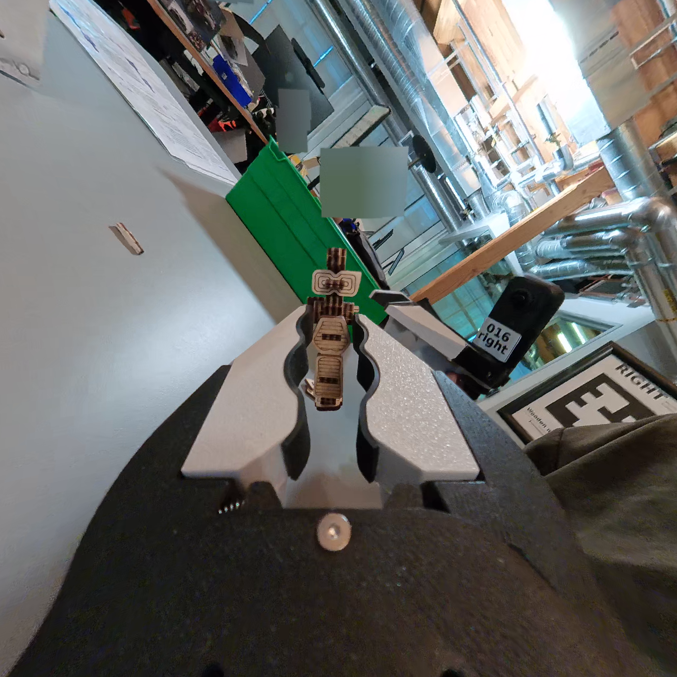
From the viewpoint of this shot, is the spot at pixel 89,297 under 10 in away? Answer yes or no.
yes
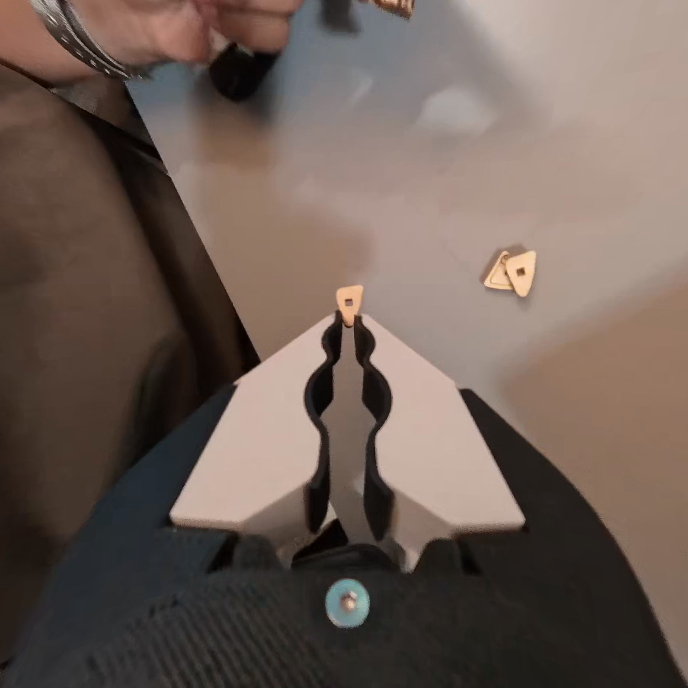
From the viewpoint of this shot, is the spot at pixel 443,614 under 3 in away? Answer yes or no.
yes
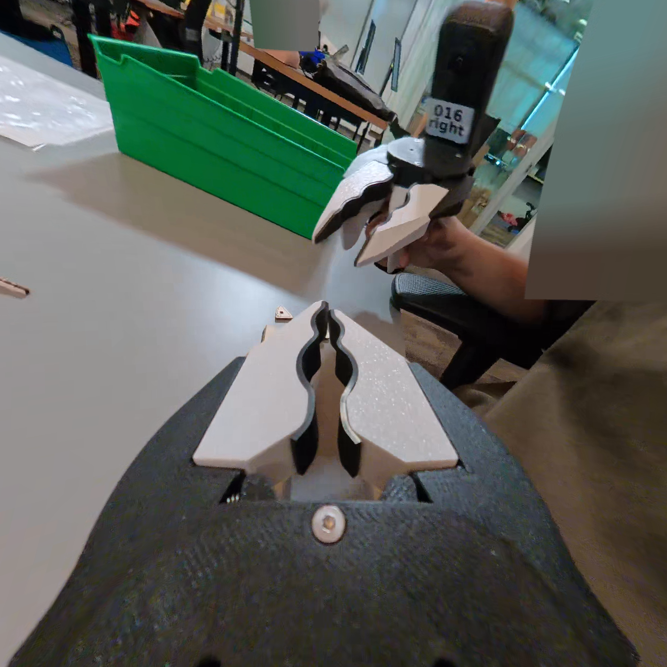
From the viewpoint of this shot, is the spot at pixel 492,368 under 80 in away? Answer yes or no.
yes
